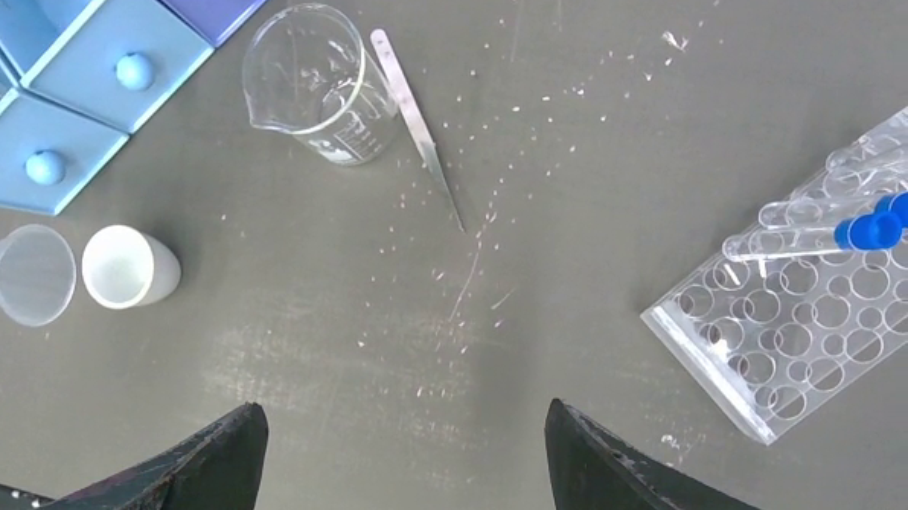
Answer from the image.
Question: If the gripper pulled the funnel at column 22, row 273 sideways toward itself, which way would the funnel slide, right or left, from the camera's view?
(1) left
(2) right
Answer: (2) right

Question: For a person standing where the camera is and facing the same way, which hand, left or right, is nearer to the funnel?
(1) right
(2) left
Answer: (2) left

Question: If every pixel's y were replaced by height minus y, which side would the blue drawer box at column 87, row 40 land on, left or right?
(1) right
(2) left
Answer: (2) left

